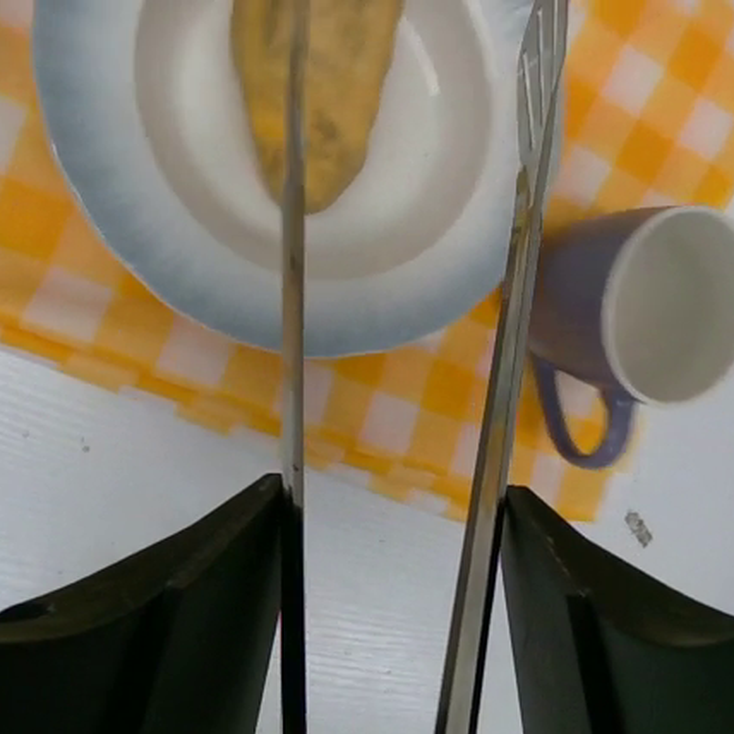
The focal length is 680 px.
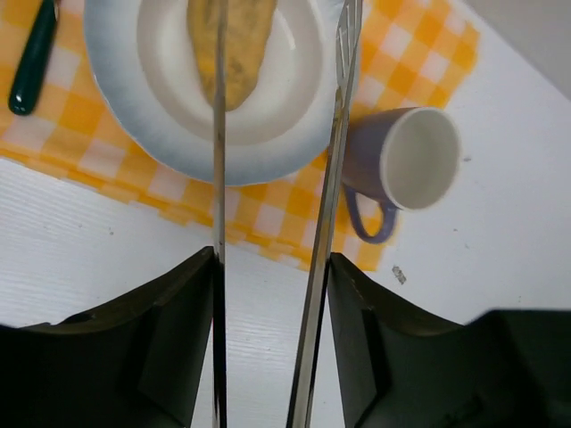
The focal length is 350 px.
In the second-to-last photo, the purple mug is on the right.
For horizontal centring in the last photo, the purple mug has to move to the left.
